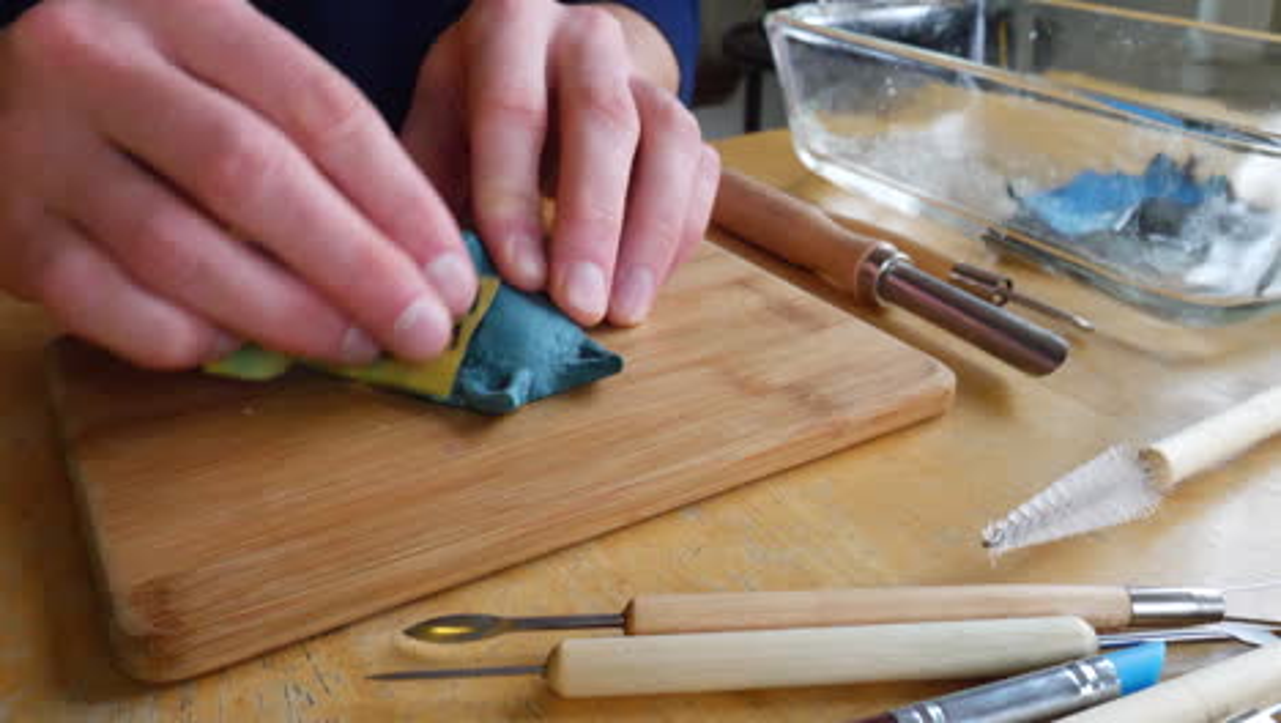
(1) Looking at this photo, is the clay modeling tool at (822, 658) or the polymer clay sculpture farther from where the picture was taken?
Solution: The polymer clay sculpture.
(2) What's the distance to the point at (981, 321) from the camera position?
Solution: 17.0 in.
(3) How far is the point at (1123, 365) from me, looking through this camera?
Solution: 17.3 in.
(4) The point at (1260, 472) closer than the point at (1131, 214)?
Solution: Yes.
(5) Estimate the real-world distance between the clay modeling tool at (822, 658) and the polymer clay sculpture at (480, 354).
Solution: 5.5 in.
